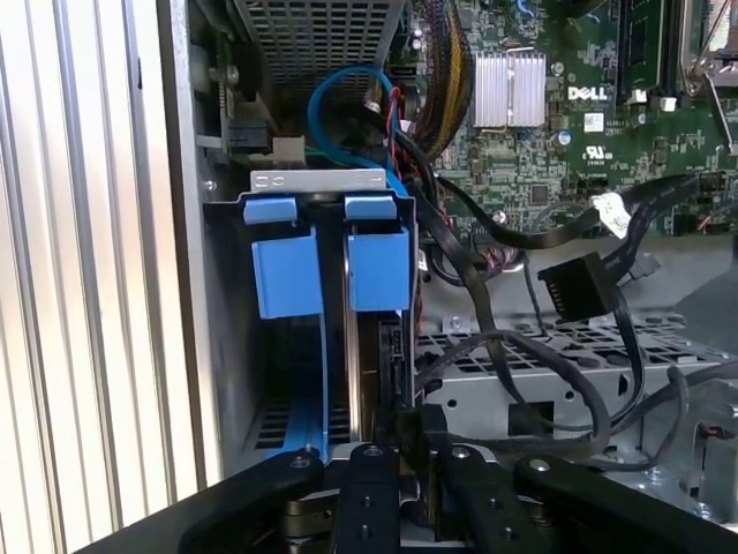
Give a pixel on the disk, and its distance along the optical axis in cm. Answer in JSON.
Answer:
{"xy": [352, 347], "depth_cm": 16.4}

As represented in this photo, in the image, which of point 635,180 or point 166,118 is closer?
point 166,118

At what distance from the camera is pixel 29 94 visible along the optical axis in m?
0.280

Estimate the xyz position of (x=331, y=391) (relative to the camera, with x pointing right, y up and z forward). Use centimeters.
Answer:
(-1.7, -4.9, 20.2)

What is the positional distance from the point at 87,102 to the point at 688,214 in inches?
15.66

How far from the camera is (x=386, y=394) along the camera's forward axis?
0.166 metres

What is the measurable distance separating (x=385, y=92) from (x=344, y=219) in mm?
77

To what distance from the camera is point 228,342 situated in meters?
0.178

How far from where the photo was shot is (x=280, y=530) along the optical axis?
10.3cm

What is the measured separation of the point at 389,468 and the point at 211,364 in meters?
0.069

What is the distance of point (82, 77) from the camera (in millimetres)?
283

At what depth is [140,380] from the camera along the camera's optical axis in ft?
1.024

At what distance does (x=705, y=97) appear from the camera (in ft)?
0.963

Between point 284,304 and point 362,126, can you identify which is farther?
point 362,126

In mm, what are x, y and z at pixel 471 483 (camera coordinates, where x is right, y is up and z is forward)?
(21, -42, 96)

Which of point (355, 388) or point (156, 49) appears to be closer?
point (355, 388)

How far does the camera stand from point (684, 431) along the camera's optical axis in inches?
7.92

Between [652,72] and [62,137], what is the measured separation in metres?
0.360
